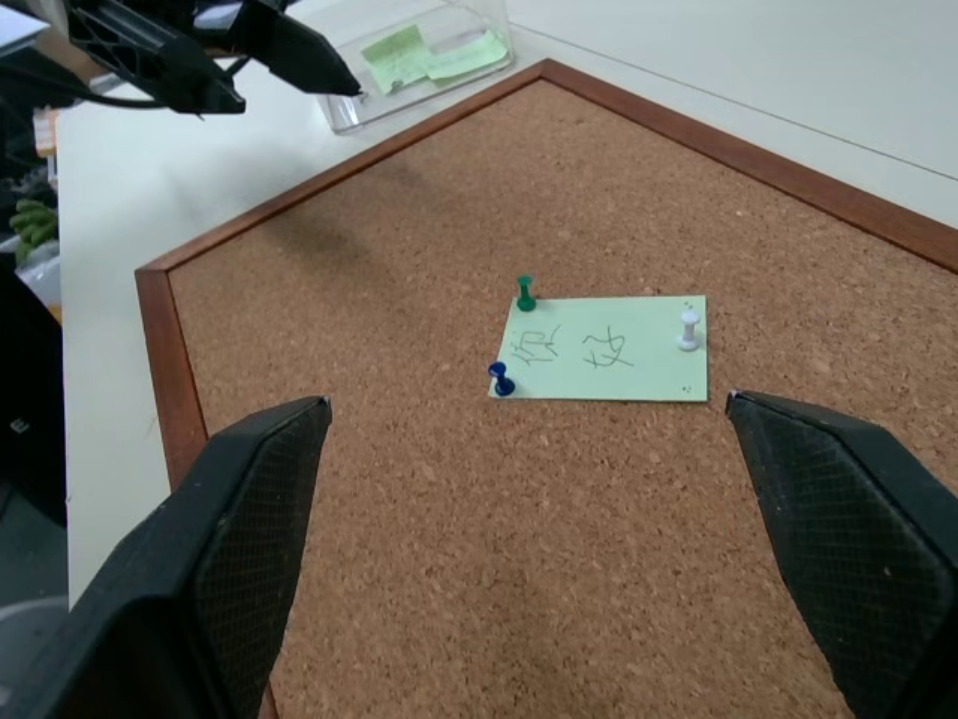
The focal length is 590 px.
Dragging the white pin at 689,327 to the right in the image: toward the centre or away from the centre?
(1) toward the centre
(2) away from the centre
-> 2
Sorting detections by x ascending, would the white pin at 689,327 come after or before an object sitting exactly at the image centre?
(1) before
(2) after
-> 2
